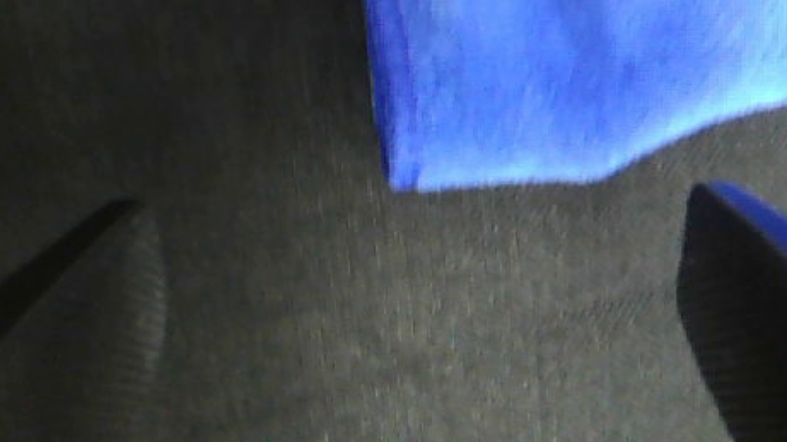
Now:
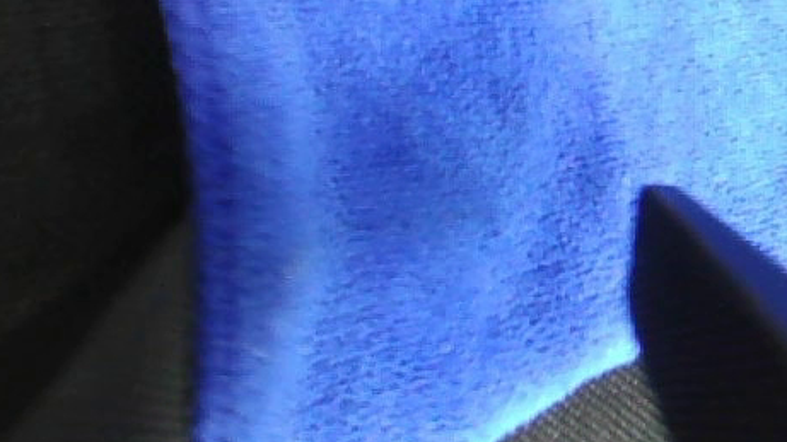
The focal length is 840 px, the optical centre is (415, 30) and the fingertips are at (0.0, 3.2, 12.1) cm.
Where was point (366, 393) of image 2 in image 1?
[530, 108]
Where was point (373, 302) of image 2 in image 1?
[533, 42]
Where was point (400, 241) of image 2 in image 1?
out of view
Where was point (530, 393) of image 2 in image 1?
[661, 118]
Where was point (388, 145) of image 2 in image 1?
out of view
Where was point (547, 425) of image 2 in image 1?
[677, 148]
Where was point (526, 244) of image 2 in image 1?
[657, 2]
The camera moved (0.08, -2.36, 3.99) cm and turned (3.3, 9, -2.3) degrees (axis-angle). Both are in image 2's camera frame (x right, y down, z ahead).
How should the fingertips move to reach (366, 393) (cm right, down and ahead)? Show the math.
Match in image 1: (530, 108)
Lens distortion: small
With the camera's turn undone = (530, 108) rotated by (-3.3, -9, 2.3) degrees = (393, 158)
Disparity in y = 158 − 393 = -235 px
Pixels from centre = 158 − 30 = 128 px
Depth = (focal length × move down − pixels from centre × move ahead) / disparity = (840 × (-2.36) − 128 × 3.99) / (-235) = (-1982.4 − 510.72) / (-235) = -2493.12 / (-235) = 10.6 cm
Right of the camera = (x − centre x) × depth / focal length = (366 − 415) × 10.6 / 840 = -0.6 cm
Down from the camera = (y − centre y) × depth / focal length = (393 − 30) × 10.6 / 840 = 4.6 cm
Offset = (right, down, depth) − fingertips = (-0.6, 4.6, 10.6) − (0.0, 3.2, 12.1) = (-0.6, 1.4, -1.5) cm
If I closed now, would that point be between the fingertips? yes
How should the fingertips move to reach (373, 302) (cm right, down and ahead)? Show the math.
Match in image 1: (533, 42)
Lens distortion: small
With the camera's turn undone = (533, 42) rotated by (-3.3, -9, 2.3) degrees = (399, 92)
Disparity in y = 92 − 302 = -210 px
Pixels from centre = 92 − 30 = 62 px
Depth = (focal length × move down − pixels from centre × move ahead) / disparity = (840 × (-2.36) − 62 × 3.99) / (-210) = (-1982.4 − 247.38) / (-210) = -2229.78 / (-210) = 10.6 cm
Right of the camera = (x − centre x) × depth / focal length = (373 − 415) × 10.6 / 840 = -0.5 cm
Down from the camera = (y − centre y) × depth / focal length = (302 − 30) × 10.6 / 840 = 3.4 cm
Offset = (right, down, depth) − fingertips = (-0.5, 3.4, 10.6) − (0.0, 3.2, 12.1) = (-0.5, 0.2, -1.5) cm
If I closed now, would that point be between the fingertips? yes
